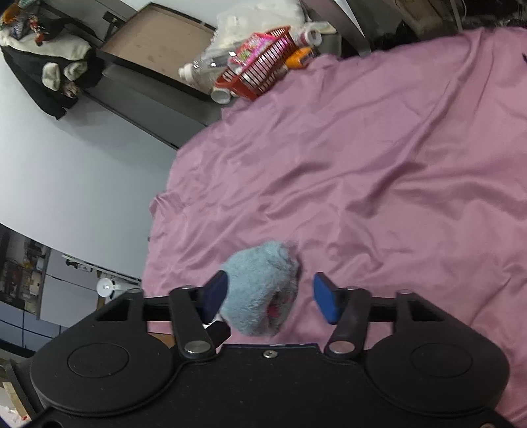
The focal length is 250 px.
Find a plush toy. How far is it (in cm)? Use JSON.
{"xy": [260, 286], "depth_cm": 22.1}
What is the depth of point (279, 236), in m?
0.298
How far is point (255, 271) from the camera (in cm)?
23.0
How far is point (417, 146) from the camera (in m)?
0.202
